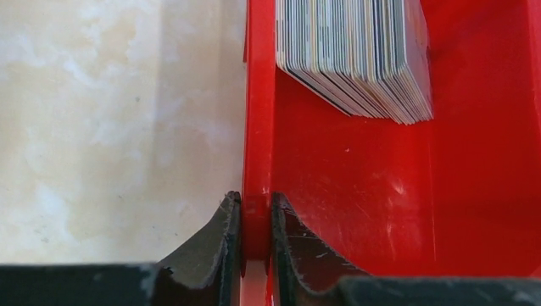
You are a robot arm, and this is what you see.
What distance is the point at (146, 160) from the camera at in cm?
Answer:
Roughly 18.6 cm from the viewpoint.
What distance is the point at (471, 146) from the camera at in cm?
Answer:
Roughly 18.0 cm from the viewpoint.
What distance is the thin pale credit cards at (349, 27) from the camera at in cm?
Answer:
Roughly 14.6 cm from the viewpoint.
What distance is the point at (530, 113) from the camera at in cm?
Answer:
Roughly 15.0 cm from the viewpoint.
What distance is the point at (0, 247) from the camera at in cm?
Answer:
Roughly 15.9 cm from the viewpoint.
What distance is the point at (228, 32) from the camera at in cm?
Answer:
Roughly 21.1 cm from the viewpoint.
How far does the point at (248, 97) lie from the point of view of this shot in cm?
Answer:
That's 13.3 cm.
